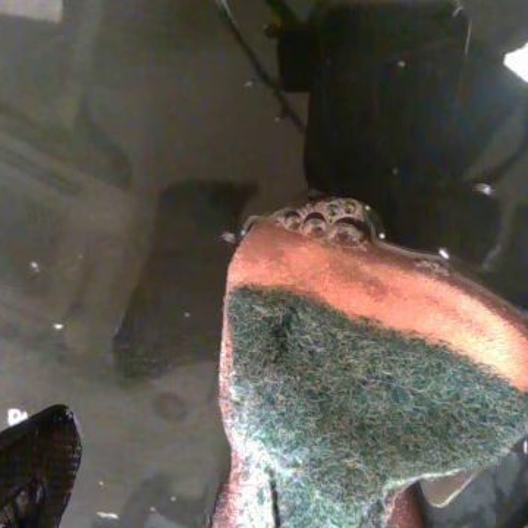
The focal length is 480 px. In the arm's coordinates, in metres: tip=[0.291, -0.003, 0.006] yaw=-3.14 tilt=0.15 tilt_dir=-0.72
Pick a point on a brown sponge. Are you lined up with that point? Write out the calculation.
Brown sponge: at (374, 383)
Where the gripper would land: (305, 433)
Error right in the image ~ 0.013 m
Error up in the image ~ 0.019 m
Image right, in the arm's axes = (cos(yaw), sin(yaw)) = (cos(-3.14), sin(-3.14)) = (-1.000, -0.002)
Image up, in the arm's axes = (-sin(yaw), cos(yaw)) = (0.002, -1.000)
Move = error right * image right + error up * image up = 0.013 * (-1.000, -0.002) + 0.019 * (0.002, -1.000) = (-0.013, -0.019) m
Target = tip + move = (0.291, -0.003) + (-0.013, -0.019) = (0.278, -0.022) m
Distance to move = sqrt((-0.013)**2 + (-0.019)**2) = 0.023 m
Lined up (within 0.02 m)? 0.023 >= 0.02, so no
